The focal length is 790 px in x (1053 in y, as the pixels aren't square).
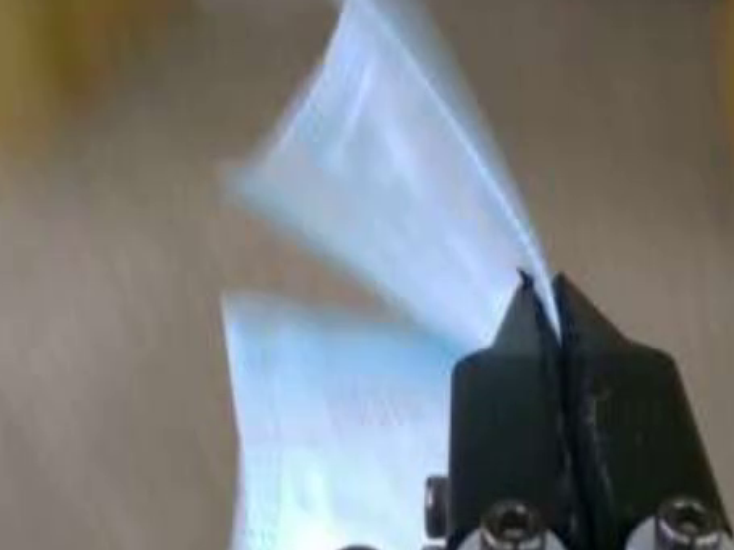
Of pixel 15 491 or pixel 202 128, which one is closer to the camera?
pixel 15 491

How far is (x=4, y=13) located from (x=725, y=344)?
0.609 metres

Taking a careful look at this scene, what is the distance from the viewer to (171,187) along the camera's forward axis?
620 mm

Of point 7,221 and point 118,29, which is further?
point 118,29

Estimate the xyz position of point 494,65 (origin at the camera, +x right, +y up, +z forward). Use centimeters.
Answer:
(12.6, 15.3, 75.8)

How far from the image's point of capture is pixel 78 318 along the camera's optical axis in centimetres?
52.3

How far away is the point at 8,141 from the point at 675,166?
1.771 feet

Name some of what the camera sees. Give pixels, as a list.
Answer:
- mask [397, 239]

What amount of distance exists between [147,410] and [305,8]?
0.466m

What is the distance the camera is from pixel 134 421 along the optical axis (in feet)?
1.511

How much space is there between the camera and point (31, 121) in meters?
0.692

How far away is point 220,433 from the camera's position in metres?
0.452

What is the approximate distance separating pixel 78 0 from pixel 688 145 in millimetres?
589

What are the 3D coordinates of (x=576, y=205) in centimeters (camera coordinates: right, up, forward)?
(16.4, 4.1, 59.5)

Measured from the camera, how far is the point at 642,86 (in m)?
0.732

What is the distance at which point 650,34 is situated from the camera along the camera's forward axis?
2.671ft

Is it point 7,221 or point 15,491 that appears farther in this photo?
point 7,221

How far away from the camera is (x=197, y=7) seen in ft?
2.777
